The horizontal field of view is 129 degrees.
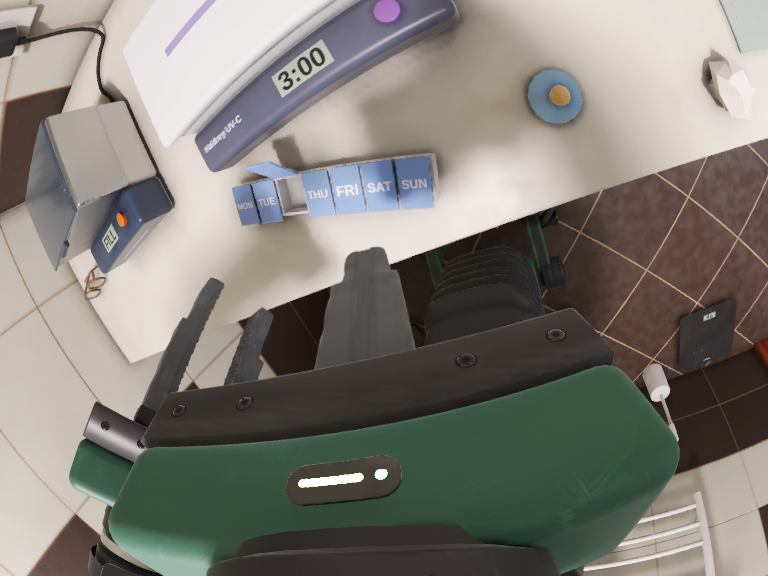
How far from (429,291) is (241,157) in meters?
0.797

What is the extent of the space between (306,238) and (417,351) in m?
0.271

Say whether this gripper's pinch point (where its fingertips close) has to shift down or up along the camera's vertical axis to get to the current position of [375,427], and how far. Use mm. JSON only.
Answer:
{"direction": "down", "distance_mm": 35}

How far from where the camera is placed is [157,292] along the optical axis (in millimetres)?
465

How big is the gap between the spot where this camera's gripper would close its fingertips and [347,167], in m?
0.111

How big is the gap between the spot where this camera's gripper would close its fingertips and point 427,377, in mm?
123

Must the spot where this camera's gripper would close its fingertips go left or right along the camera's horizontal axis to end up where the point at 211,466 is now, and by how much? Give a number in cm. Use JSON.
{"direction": "left", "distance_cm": 2.6}

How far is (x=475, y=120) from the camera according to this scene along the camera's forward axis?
0.745ft

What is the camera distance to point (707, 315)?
0.924 meters

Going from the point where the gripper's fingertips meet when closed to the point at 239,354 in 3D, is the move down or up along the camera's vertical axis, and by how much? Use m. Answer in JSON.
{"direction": "down", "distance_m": 0.054}

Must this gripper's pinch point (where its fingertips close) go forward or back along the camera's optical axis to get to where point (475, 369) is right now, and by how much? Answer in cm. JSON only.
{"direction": "back", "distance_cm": 12.0}

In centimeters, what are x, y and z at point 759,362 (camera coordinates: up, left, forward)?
(-32.9, -165.6, 81.7)

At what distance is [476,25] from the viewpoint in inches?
7.46

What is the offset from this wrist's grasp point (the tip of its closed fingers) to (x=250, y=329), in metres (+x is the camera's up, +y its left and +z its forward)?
(-0.038, 0.083, 0.033)

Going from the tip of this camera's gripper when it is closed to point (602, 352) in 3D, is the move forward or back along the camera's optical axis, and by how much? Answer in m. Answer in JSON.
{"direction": "back", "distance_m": 0.127}

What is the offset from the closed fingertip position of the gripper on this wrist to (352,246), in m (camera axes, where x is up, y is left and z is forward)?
(0.028, 0.021, 0.128)

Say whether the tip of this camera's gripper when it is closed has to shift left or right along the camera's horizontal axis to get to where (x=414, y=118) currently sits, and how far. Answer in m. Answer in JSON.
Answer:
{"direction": "right", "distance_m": 0.031}

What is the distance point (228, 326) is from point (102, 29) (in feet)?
2.852

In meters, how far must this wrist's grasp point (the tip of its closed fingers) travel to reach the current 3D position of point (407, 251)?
0.119

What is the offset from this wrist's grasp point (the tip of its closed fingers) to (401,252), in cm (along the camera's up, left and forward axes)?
(2.1, -2.3, 11.6)
